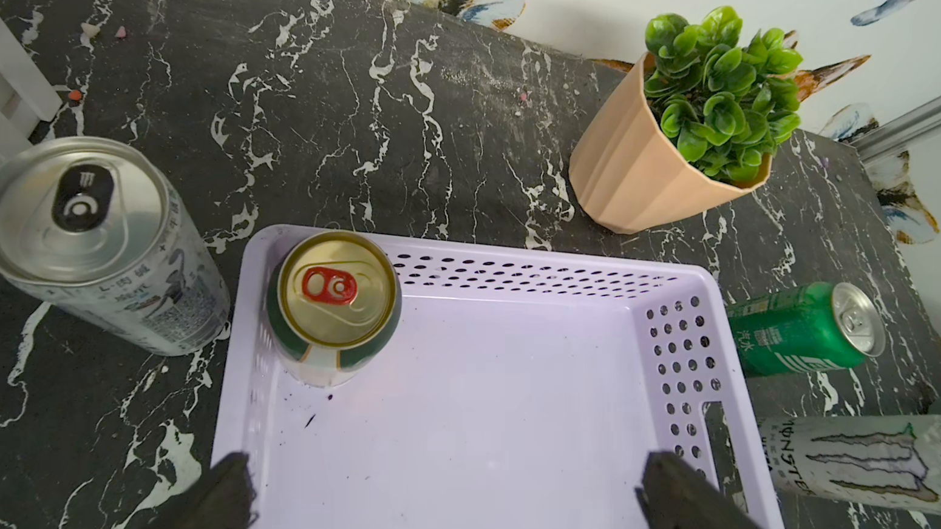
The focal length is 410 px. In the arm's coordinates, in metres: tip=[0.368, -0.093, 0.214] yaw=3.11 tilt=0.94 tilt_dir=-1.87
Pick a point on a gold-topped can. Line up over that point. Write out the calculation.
Gold-topped can: at (334, 290)
Going straight down, the gripper lands at: (348, 450)
Offset right in the picture ≈ -0.027 m
Offset up in the picture ≈ 0.066 m
Picture right, in the arm's axes = (cos(yaw), sin(yaw)) = (cos(3.11), sin(3.11)) = (-1.000, 0.032)
Picture up, in the arm's axes = (-sin(yaw), cos(yaw)) = (-0.032, -1.000)
Move = offset right × picture right + offset up × picture up = -0.027 × (-1.000, 0.032) + 0.066 × (-0.032, -1.000) = (0.025, -0.067) m
Target = tip + move = (0.368, -0.093) + (0.025, -0.067) = (0.393, -0.160) m
Distance to move = √(0.025² + (-0.067)²) = 0.072 m
Lined up before moving (within 0.02 m)? 0.072 ≥ 0.02, so no
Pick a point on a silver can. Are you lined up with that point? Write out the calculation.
Silver can: at (934, 465)
Going straight down, the gripper lands at: (348, 450)
Offset right in the picture ≈ 0.352 m
Offset up in the picture ≈ -0.008 m
Picture right, in the arm's axes = (cos(yaw), sin(yaw)) = (cos(3.11), sin(3.11)) = (-1.000, 0.032)
Picture up, in the arm's axes = (-sin(yaw), cos(yaw)) = (-0.032, -1.000)
Move = offset right × picture right + offset up × picture up = 0.352 × (-1.000, 0.032) + (-0.008) × (-0.032, -1.000) = (-0.352, 0.019) m
Target = tip + move = (0.368, -0.093) + (-0.352, 0.019) = (0.016, -0.074) m
Distance to move = √((-0.352)² + 0.019²) = 0.353 m
Lined up (within 0.02 m)? 0.353 ≥ 0.02, so no
